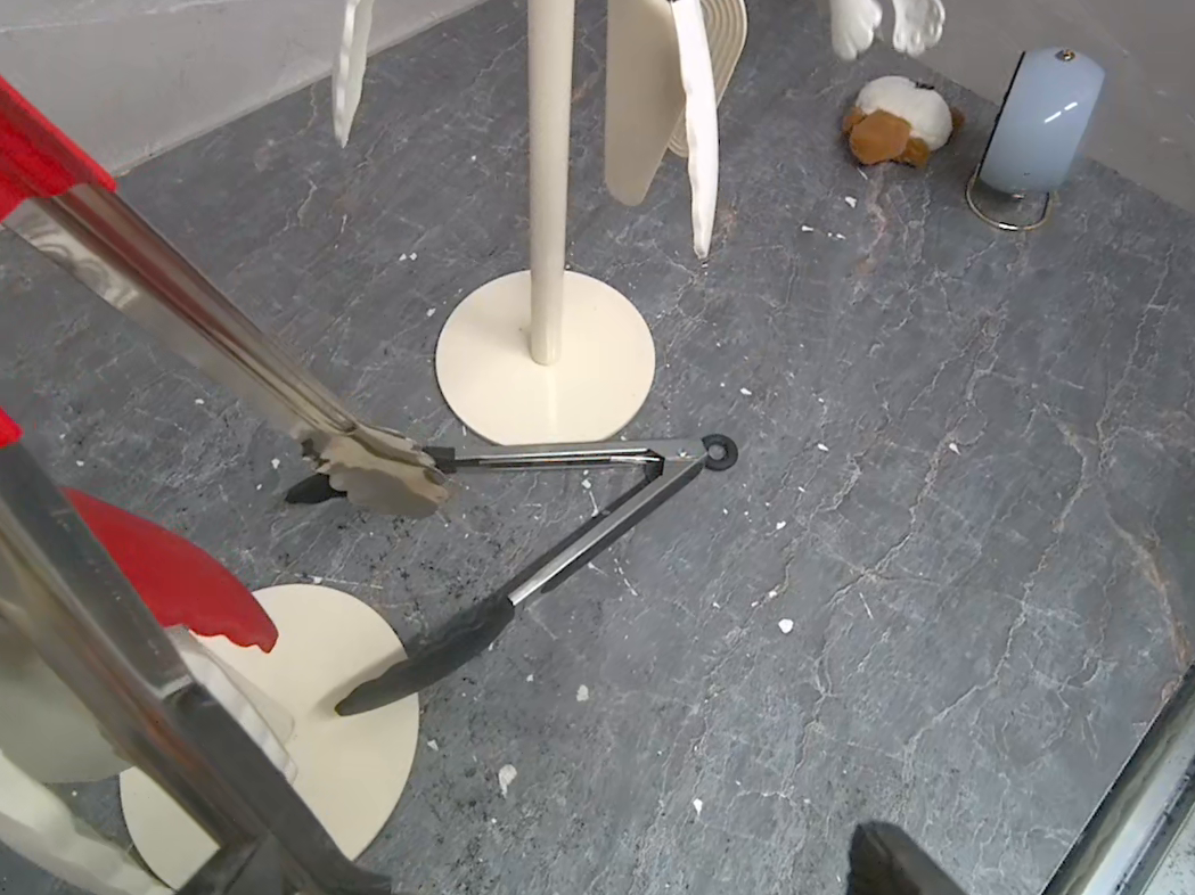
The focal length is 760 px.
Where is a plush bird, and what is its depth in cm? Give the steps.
Pixel: (900, 120)
Edge pixels: (860, 163), (930, 88)
Apparent span = sqrt((930 - 860)^2 + (163 - 88)^2) = 103 px
Real span ≈ 7.5 cm
Depth = focal length * real span / apparent span = 760 * 7.5 / 103 = 55.3 cm
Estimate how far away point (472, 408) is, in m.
0.469
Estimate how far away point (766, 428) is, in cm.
46.6
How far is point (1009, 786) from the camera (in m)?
0.361
